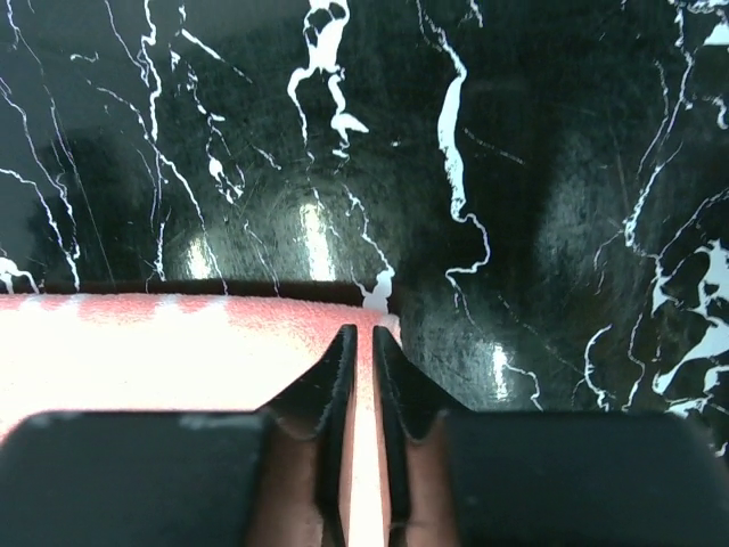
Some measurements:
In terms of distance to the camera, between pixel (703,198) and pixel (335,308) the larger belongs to pixel (335,308).
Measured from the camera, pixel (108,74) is 0.175m away.
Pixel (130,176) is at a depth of 0.188m.
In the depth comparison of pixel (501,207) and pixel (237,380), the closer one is pixel (501,207).
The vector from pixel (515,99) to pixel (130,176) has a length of 0.156m.
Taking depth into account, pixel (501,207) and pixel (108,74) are 0.161m apart.
